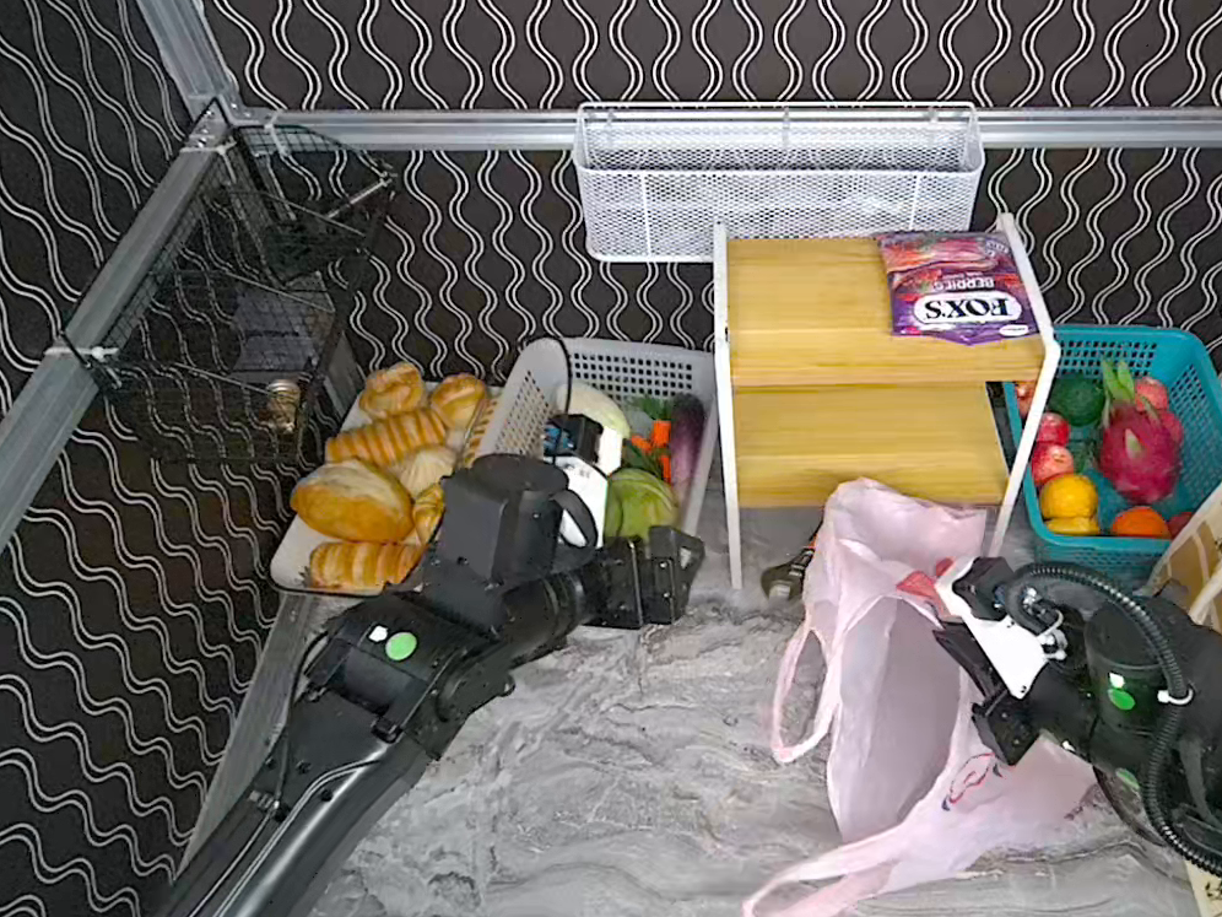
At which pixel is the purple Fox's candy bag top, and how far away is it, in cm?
(955, 287), 82.0 cm
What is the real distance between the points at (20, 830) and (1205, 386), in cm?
124.6
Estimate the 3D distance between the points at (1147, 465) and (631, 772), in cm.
67.5
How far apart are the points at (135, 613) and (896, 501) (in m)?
0.692
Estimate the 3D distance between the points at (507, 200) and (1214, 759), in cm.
91.0
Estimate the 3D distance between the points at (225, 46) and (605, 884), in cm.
88.9
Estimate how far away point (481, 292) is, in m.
1.141
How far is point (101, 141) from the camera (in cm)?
77.7
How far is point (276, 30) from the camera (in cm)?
89.6
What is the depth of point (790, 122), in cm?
93.1
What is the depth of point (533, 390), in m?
1.141
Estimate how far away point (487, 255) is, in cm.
109.9
